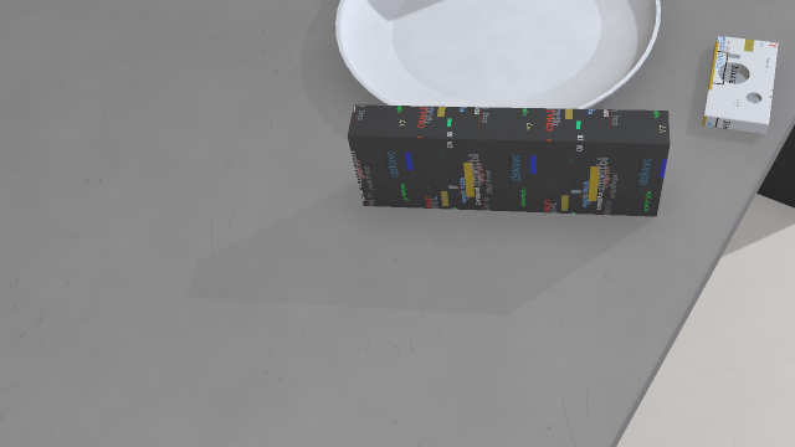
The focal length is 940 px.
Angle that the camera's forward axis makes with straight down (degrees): 37°
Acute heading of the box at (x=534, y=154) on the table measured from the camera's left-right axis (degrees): 7°
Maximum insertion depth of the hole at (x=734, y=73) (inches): 0.4 in
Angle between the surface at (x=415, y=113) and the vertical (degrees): 90°
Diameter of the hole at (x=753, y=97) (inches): 0.5 in
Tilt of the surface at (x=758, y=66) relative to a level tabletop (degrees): 0°
